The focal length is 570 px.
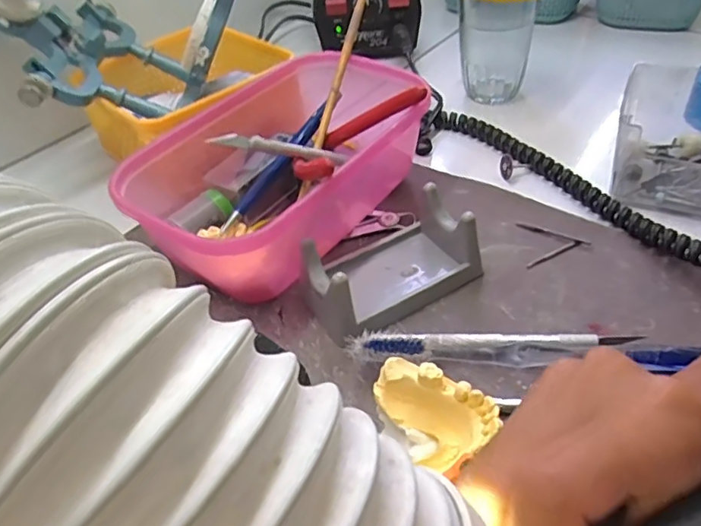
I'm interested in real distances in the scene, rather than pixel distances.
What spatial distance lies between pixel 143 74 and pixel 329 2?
0.182 m

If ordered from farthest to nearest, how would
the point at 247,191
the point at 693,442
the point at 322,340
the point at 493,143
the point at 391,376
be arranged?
the point at 493,143 → the point at 247,191 → the point at 322,340 → the point at 391,376 → the point at 693,442

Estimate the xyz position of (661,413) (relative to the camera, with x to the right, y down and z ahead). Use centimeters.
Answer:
(8.1, 3.9, 14.4)

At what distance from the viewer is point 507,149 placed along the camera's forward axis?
421 millimetres

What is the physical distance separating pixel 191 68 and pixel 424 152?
179mm

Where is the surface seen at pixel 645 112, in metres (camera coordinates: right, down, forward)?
(0.215, -0.109, 0.399)

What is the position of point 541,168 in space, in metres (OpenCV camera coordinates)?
(0.137, -0.068, 0.400)

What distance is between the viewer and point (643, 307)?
30.1 cm

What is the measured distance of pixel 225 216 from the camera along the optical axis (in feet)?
1.167

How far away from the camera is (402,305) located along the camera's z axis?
31.3cm

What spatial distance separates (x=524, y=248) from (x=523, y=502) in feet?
0.752

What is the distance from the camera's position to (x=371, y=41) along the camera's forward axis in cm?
56.4

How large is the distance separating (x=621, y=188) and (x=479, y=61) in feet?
0.570

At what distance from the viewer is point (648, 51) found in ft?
1.910

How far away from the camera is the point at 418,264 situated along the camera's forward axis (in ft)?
1.096

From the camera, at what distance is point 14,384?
0.283 feet

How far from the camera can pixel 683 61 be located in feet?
1.900

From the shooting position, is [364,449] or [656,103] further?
[656,103]

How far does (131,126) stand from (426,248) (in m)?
0.214

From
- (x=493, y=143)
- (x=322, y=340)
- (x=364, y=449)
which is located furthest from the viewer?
(x=493, y=143)

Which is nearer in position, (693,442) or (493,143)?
(693,442)

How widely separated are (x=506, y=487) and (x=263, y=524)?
0.074m
